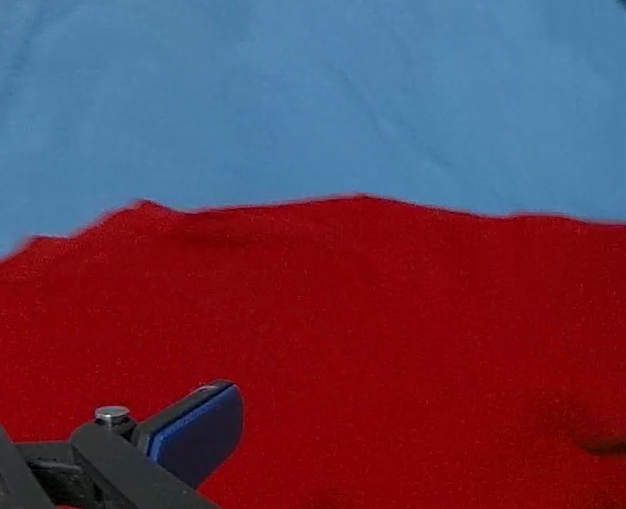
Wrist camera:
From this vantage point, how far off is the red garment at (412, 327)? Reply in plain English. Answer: Relative to the camera, the red garment at (412, 327) sits at a depth of 25.7 centimeters.
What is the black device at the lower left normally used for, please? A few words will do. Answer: Gripping and holding objects
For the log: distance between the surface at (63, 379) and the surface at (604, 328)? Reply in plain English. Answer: The direct distance between the surface at (63, 379) and the surface at (604, 328) works out to 25.0 centimeters.
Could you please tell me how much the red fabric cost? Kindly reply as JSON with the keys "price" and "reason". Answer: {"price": null, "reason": "The price can't be told from the photo."}
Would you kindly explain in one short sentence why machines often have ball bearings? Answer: Ball bearings reduce friction between moving parts.
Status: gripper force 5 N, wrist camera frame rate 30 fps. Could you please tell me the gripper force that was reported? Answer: The reported gripper force is 5 N.
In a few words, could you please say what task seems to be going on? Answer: Possibly handling or folding cloth
